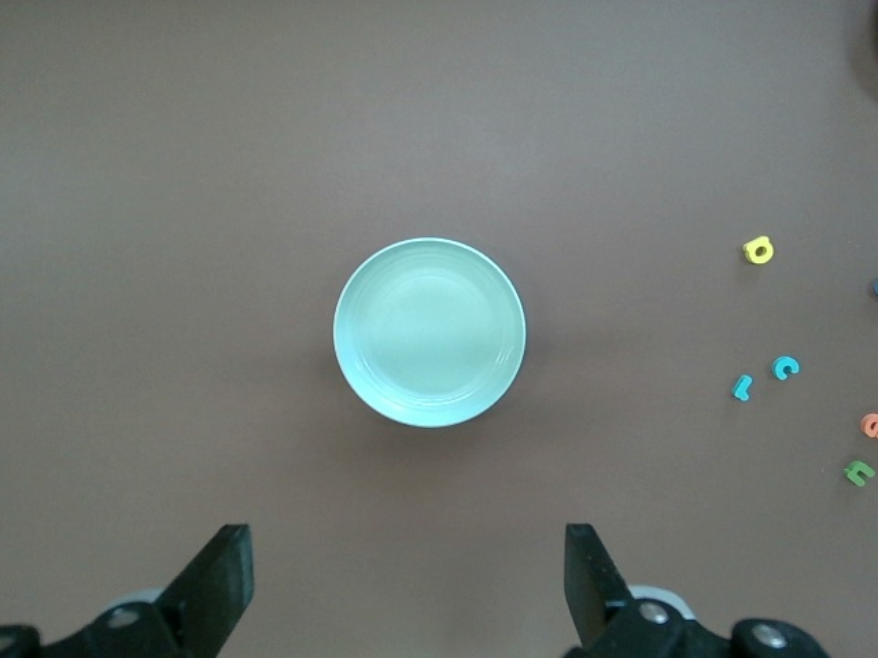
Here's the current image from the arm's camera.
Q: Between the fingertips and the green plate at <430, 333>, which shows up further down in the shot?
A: The fingertips.
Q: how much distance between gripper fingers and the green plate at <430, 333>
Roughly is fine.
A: Roughly 16 in.
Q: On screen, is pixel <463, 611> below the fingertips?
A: Yes.
